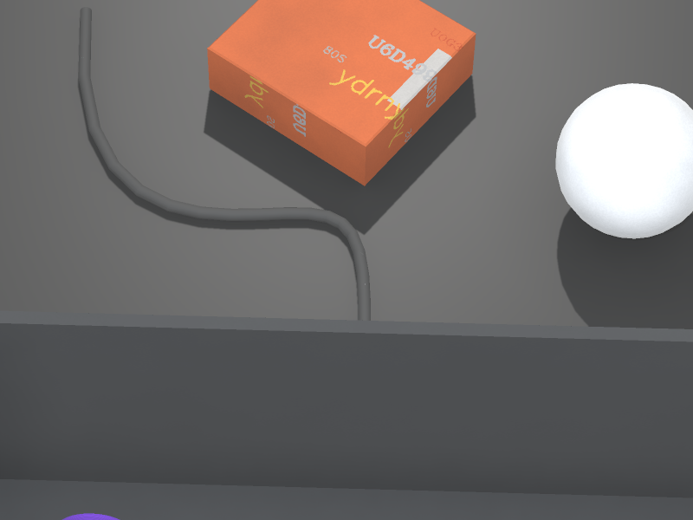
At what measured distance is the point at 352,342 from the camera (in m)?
0.868

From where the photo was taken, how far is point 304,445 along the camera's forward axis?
0.931 m

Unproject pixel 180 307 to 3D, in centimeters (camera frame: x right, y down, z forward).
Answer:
(-7.1, 2.0, 101.1)

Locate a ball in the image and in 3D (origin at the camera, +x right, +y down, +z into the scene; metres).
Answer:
(628, 160), at (0.118, -0.041, 0.984)

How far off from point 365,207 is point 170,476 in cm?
16.3

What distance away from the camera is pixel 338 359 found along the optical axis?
0.878m

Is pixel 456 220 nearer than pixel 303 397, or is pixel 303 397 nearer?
pixel 303 397

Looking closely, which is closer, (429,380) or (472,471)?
(429,380)

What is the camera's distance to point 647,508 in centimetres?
95.5

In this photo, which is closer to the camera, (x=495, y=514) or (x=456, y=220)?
(x=495, y=514)

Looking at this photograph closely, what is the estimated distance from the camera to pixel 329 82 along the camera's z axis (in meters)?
1.043

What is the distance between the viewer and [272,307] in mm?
1012

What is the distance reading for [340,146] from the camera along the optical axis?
1.038 metres

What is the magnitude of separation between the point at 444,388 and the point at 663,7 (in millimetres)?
296

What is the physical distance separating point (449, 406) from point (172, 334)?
11.3 cm

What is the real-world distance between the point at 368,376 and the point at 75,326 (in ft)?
0.367

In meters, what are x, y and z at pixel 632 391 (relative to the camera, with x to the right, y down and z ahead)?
(0.108, 0.050, 0.891)

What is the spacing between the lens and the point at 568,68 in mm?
1088
